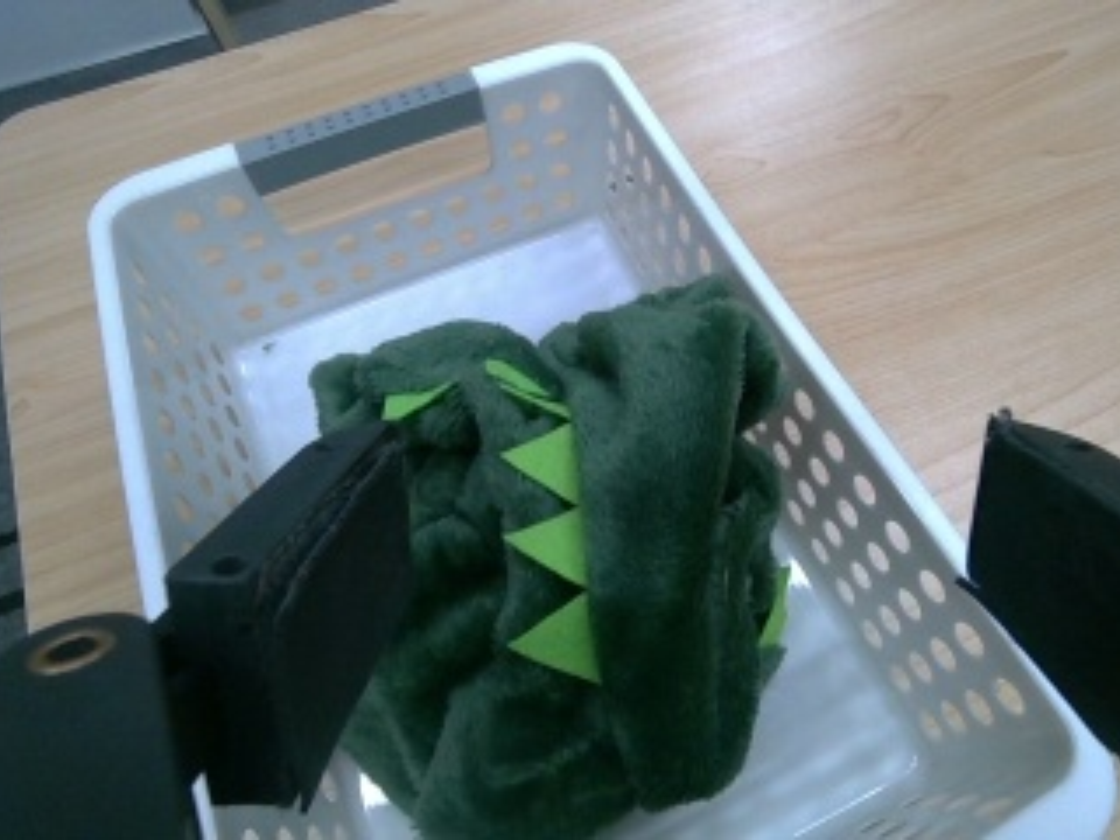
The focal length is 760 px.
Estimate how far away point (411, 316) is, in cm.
29.4
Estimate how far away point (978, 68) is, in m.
0.361
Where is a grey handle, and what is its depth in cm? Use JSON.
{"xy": [362, 134], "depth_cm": 24.5}
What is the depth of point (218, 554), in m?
0.067
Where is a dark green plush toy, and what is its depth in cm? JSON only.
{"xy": [589, 579], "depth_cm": 14.1}
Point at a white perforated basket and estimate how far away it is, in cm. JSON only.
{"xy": [187, 225], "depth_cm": 24.2}
